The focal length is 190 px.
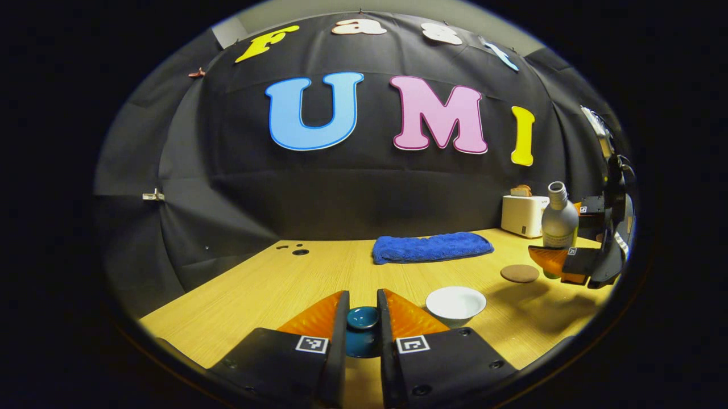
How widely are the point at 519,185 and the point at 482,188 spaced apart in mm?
248

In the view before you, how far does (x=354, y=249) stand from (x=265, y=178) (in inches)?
16.22

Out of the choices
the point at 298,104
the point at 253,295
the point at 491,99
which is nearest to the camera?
the point at 253,295

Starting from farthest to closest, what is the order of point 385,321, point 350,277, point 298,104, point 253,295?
point 298,104
point 350,277
point 253,295
point 385,321

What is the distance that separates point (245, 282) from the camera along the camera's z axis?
0.983ft

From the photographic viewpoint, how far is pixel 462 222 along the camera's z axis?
0.68 meters

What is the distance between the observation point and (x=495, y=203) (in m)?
0.66

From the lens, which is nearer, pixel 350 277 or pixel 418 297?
pixel 418 297

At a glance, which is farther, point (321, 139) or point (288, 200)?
point (288, 200)

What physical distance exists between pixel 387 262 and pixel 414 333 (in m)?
0.40

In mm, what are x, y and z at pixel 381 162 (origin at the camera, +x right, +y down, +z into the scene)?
(43, -173, 586)

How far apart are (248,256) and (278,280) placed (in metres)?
0.39

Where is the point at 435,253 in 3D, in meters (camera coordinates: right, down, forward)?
(0.174, 0.130, 0.444)

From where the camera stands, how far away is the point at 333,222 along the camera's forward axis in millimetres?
638

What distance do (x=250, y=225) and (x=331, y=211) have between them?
1.087ft

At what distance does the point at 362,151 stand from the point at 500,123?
0.64m

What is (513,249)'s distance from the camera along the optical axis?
43.1 cm

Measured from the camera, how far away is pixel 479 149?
0.59 metres

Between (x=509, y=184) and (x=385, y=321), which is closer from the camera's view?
(x=385, y=321)

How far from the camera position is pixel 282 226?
0.63 metres

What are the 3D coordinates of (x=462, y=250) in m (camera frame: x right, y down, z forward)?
(0.256, 0.127, 0.442)

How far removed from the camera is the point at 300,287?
0.31m

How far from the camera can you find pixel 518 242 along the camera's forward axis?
18.98 inches
